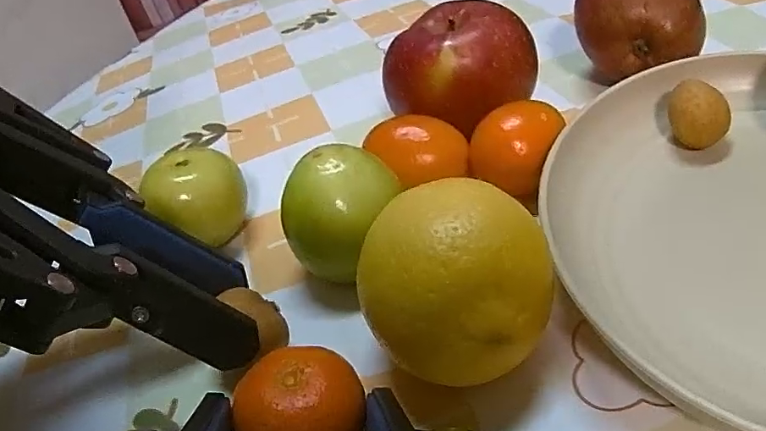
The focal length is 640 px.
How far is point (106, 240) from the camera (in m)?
0.20
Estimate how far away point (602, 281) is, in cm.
17.9
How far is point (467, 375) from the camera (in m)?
0.16
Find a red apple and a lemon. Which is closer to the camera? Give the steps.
Red apple: pixel (465, 61), depth: about 23.4 cm
Lemon: pixel (455, 263), depth: about 14.9 cm
Compare the depths: 14.9 < 23.4
Closer to the camera: lemon
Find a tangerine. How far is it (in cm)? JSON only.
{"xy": [300, 400], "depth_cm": 14.4}
